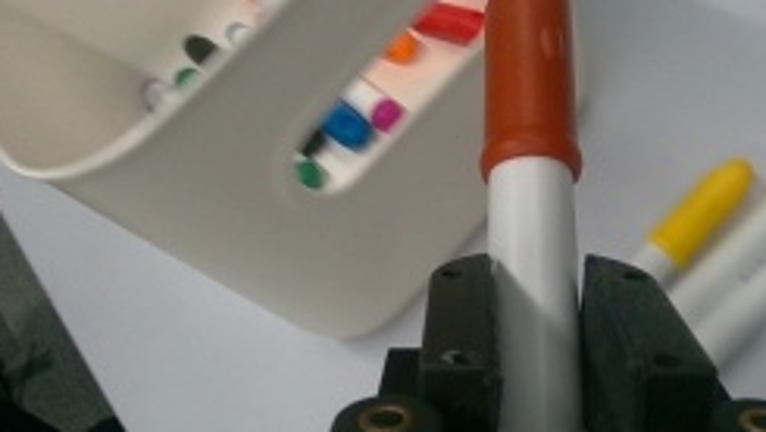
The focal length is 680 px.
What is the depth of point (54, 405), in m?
1.271
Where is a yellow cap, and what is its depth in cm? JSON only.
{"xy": [714, 198], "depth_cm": 24.6}
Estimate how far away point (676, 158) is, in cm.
27.3
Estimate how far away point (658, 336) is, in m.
0.077
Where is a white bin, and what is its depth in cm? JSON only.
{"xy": [42, 32], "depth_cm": 34.5}
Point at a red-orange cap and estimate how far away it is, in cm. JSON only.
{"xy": [526, 48], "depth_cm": 11.5}
